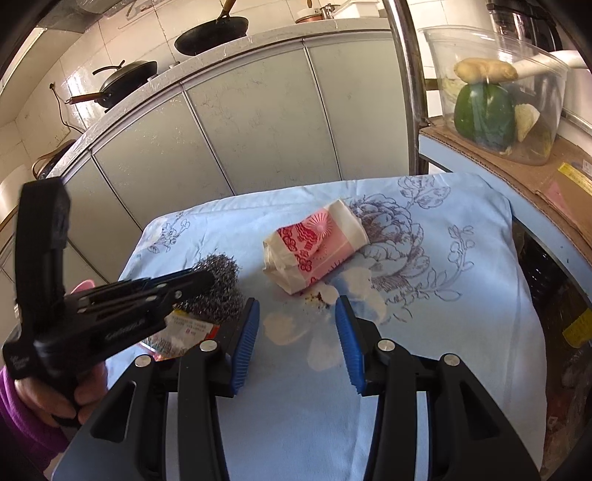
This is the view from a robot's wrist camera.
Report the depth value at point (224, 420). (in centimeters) 12.5
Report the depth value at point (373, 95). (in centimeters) 65.5
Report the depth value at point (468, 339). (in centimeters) 11.6
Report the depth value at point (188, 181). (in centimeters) 68.5
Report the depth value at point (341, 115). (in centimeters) 68.5
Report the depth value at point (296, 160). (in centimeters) 75.3
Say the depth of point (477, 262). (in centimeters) 14.5
